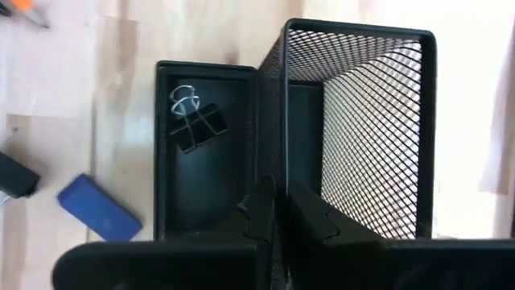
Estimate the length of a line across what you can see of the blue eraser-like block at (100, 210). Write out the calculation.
Real span ~ 2.1 cm
Edges: (87, 225), (111, 198)
Apparent span = sqrt((111 - 87)**2 + (225 - 198)**2) = 36 px
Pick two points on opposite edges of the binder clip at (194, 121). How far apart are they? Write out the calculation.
Real span ~ 3.9 cm
Edges: (175, 88), (206, 141)
Apparent span = sqrt((206 - 175)**2 + (141 - 88)**2) = 61 px
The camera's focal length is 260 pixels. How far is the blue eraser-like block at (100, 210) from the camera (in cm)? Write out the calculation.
Distance = focal length * real span / apparent span = 260 * 2.1 / 36 = 15.2 cm
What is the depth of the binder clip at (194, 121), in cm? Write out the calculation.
Distance = focal length * real span / apparent span = 260 * 3.9 / 61 = 16.6 cm
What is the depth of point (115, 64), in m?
0.160
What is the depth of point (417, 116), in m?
0.112
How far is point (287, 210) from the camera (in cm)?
8.7
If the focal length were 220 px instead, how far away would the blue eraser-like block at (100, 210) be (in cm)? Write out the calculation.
Distance = focal length * real span / apparent span = 220 * 2.1 / 36 = 12.8 cm
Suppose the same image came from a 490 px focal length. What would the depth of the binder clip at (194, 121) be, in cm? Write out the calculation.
Distance = focal length * real span / apparent span = 490 * 3.9 / 61 = 31.3 cm
